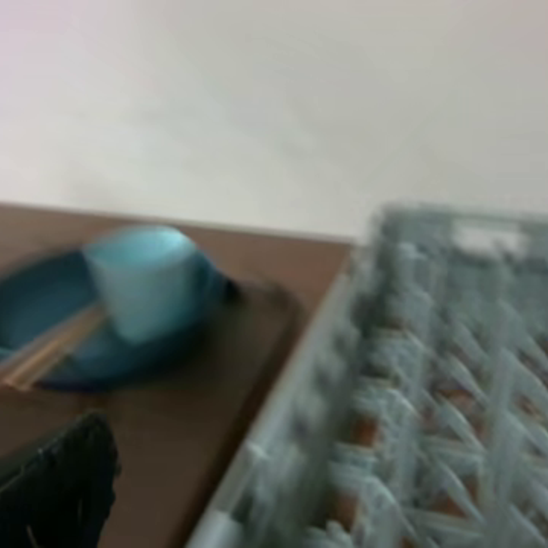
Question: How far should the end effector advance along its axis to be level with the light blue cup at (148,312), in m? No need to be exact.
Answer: 0.27 m

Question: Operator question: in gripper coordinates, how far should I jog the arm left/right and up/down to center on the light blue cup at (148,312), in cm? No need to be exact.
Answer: left: 16 cm, down: 12 cm

